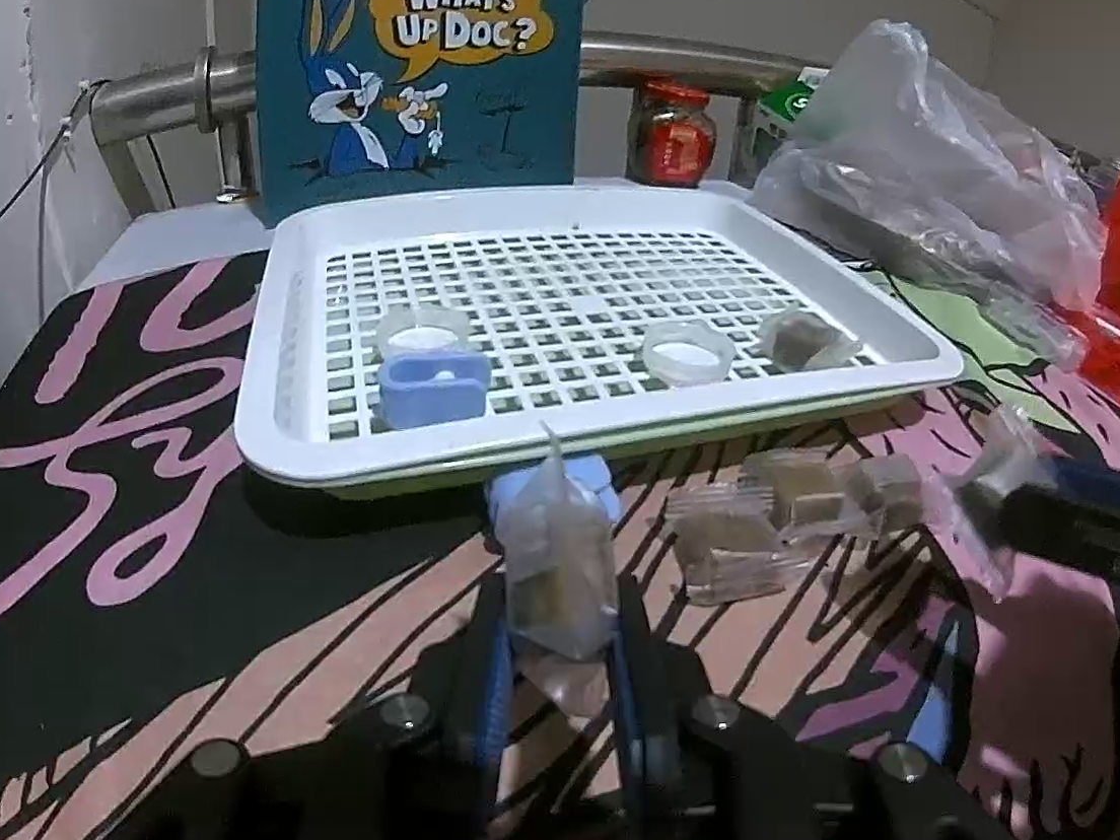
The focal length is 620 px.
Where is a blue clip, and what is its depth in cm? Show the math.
Position in the image: (424, 388)
Edges: (380, 393), (489, 384)
Size in pixels = √((489 - 380)² + (393 - 384)²) = 109 px
Physical size ≈ 3.9 cm
Distance = focal length × physical size / size in pixels = 620 × 3.9 / 109 = 22.2 cm
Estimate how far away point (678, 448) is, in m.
0.246
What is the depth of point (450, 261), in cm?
35.3
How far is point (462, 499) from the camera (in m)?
0.215
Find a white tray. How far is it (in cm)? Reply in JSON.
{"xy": [559, 277], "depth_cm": 34.2}
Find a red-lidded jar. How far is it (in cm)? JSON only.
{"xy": [672, 131], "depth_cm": 53.9}
